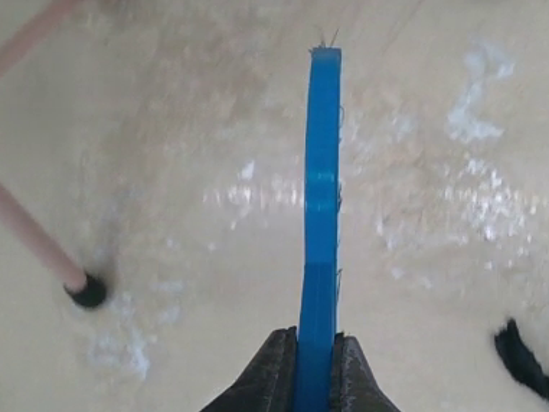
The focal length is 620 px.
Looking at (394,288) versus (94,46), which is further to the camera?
(94,46)

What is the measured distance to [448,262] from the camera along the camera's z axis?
357 millimetres

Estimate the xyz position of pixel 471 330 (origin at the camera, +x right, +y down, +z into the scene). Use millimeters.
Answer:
(117, 74, 354)

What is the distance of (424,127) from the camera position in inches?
14.17

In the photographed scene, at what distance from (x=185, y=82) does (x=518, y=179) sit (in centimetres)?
20.9

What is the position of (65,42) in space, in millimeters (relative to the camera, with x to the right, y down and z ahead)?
(-130, -102, 414)

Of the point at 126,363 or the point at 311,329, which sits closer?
the point at 311,329

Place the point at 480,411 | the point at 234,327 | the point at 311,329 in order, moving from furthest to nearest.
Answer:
the point at 234,327
the point at 480,411
the point at 311,329

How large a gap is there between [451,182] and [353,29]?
0.107 m

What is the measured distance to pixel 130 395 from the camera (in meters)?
0.406

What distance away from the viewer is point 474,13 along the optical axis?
353 mm

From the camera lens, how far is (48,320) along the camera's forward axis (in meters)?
0.419

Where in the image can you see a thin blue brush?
(322, 179)

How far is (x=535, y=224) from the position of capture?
345mm

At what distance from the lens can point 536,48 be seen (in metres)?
0.344

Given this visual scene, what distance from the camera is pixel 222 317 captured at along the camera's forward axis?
0.391m

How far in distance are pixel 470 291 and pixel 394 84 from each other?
13.1cm

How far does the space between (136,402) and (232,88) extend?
0.685ft
